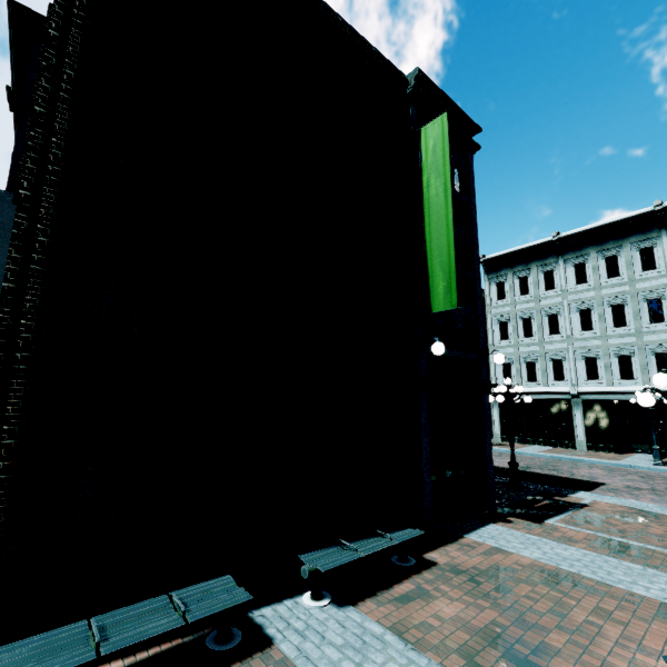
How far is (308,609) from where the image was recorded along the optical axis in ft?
16.4

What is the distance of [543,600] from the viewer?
5392mm

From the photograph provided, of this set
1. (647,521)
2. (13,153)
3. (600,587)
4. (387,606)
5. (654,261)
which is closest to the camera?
(387,606)

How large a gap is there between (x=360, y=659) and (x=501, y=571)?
136 inches

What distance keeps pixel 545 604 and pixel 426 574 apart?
5.74ft

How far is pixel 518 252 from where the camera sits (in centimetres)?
2524

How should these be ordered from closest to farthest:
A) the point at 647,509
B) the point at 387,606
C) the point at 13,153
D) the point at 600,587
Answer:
the point at 387,606 < the point at 600,587 < the point at 13,153 < the point at 647,509

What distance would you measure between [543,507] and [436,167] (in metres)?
9.70

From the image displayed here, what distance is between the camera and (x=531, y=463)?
17781 mm

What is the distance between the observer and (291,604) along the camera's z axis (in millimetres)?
5127

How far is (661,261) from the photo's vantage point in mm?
19811

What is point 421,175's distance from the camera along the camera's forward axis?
997 cm

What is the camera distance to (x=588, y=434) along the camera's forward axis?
70.0 feet

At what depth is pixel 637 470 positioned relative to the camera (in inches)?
638

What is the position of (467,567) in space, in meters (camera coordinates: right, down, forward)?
(2.39, 4.17, 6.40)

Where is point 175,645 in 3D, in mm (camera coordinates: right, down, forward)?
(-1918, 3763, 4282)

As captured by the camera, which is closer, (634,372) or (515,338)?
(634,372)

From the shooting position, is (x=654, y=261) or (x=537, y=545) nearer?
(x=537, y=545)

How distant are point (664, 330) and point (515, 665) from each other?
2212cm

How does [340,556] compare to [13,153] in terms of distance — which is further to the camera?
[13,153]

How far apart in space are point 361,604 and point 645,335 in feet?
74.1

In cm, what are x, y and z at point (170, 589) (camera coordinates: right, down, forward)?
(-211, 331, 458)

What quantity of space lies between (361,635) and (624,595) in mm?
4318
